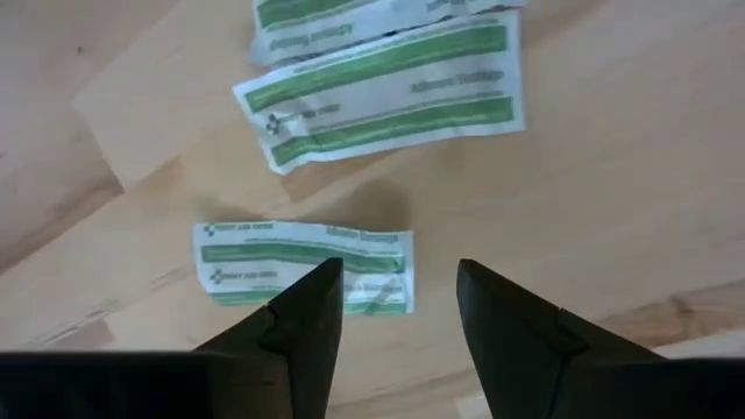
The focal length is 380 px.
Input: which direction should the robot hand go, and how much, to face the larger strip near (384, 85) straight on
Answer in a sentence.
Output: Shift it 0.7 cm left and 5.2 cm up.
